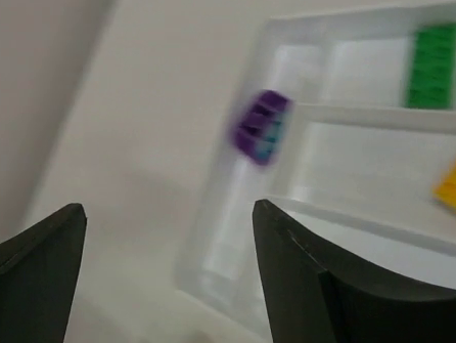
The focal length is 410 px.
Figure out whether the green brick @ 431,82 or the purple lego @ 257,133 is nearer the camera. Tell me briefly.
That's the green brick.

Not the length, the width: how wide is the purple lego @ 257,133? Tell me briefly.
Maybe 3.5 cm.

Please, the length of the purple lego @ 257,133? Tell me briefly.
close to 6.3 cm

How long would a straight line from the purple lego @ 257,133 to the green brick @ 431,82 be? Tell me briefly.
Just about 13.4 cm.

